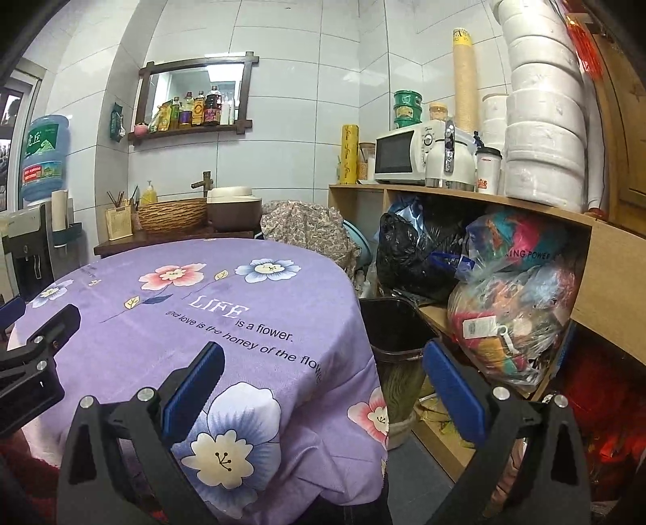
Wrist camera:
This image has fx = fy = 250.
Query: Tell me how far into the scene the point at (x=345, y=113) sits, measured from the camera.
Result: About 1.383 meters.
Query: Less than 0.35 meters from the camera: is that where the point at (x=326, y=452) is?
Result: Yes.
